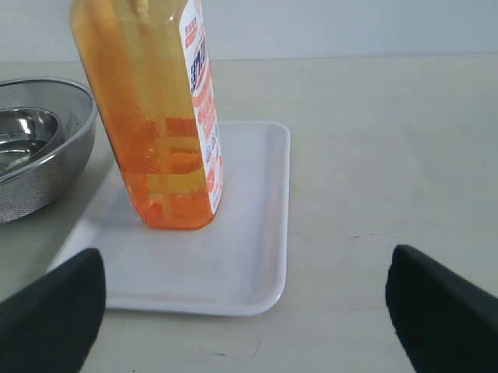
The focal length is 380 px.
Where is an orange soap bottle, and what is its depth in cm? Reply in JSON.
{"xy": [156, 132], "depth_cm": 29.6}
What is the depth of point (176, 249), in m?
0.344
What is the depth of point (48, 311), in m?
0.081
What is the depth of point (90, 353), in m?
0.093
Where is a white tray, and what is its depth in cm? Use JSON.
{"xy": [249, 233], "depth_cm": 35.3}
